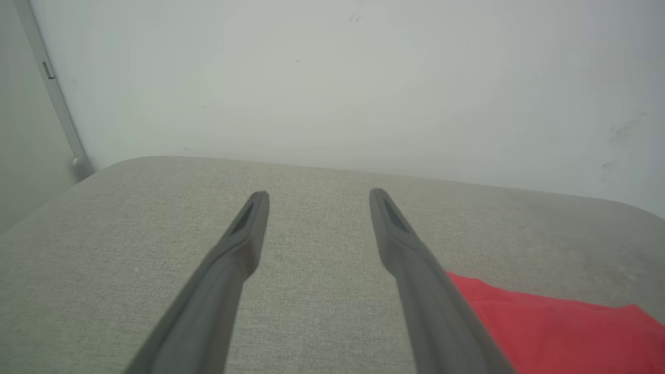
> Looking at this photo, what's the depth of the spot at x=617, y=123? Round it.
Around 60 cm
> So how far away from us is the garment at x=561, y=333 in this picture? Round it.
Around 19 cm
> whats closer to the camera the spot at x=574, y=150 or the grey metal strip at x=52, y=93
The grey metal strip at x=52, y=93
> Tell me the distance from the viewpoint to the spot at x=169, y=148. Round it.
Around 65 cm
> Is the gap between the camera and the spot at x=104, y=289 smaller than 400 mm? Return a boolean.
True
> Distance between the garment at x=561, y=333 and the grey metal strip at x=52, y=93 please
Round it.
Around 96 cm
